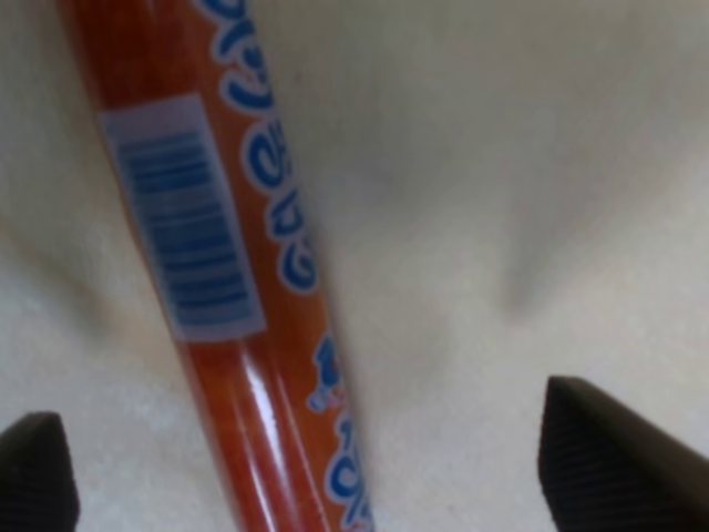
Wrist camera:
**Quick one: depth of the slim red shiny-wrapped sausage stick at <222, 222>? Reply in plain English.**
0.105 m from the camera.

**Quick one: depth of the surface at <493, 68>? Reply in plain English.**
0.124 m from the camera.

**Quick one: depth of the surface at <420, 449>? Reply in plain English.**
0.155 m from the camera.

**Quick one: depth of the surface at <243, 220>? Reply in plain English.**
0.106 m from the camera.

